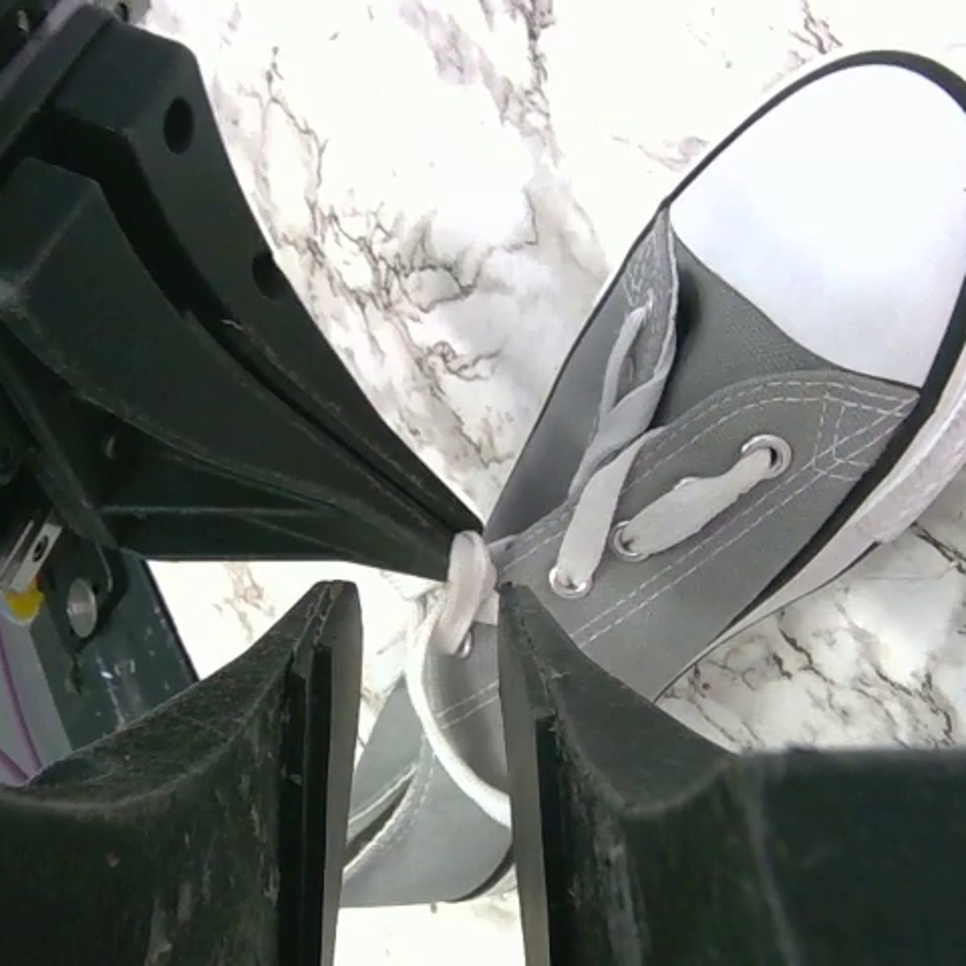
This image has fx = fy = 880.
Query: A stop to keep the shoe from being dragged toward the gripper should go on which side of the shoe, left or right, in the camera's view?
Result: left
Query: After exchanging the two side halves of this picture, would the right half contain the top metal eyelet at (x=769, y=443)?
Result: no
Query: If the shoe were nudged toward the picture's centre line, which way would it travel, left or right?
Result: left
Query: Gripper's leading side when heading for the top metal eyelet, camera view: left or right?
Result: right
